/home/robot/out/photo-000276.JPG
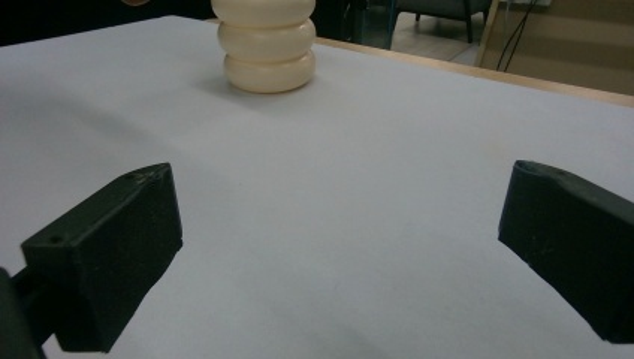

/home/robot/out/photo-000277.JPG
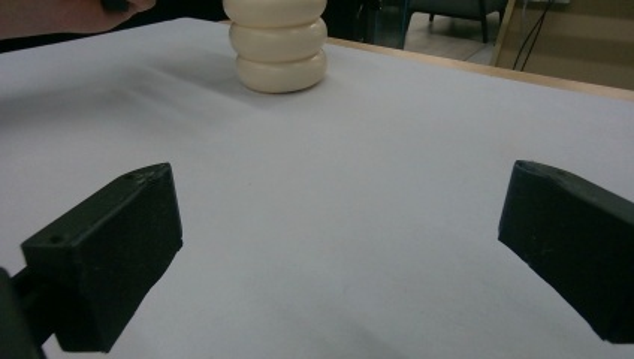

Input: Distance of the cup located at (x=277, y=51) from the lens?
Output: approx. 314 mm
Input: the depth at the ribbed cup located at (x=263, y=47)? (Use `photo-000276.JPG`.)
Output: approx. 311 mm
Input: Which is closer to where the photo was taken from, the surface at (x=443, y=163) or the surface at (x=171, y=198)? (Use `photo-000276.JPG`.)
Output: the surface at (x=171, y=198)
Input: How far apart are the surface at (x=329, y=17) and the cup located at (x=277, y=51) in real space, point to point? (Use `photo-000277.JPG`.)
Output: approx. 1395 mm
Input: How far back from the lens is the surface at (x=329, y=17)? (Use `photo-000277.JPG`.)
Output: approx. 1545 mm
